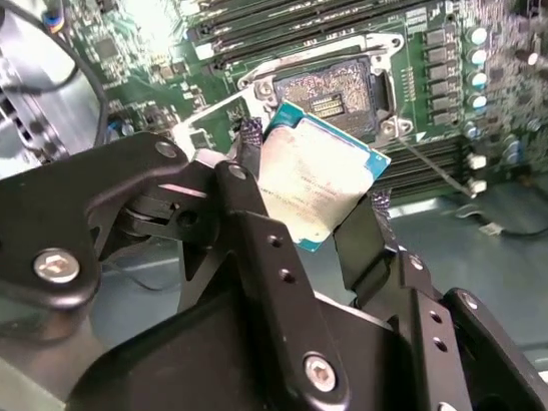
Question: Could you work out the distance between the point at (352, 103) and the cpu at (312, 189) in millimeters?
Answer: 125

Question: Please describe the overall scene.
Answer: A black mechanical gripper holds a processor with a metallic top and blue-green edges near an open socket. Behind it is a green circuit board with long dark slots and many small electronic components, mounted in a grey metal chassis.

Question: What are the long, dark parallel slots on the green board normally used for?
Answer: Holding computer memory modules.

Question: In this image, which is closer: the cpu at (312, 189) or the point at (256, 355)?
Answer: point at (256, 355)

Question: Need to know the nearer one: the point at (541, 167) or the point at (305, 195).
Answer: point at (305, 195)

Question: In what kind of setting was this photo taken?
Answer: The photo shows the interior of an open computer chassis with a grey metal base.

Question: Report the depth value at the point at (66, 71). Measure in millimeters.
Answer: 263

